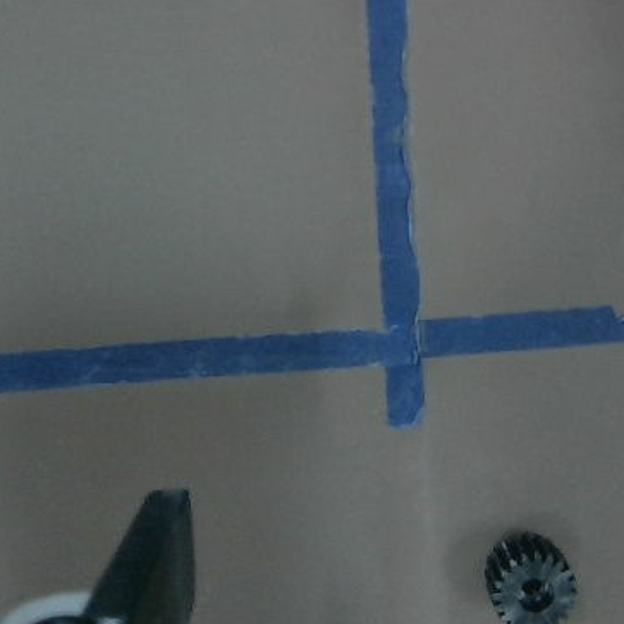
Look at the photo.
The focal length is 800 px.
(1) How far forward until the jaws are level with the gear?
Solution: Roughly 3.7 cm.
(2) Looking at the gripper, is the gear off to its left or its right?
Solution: Right, that's it.
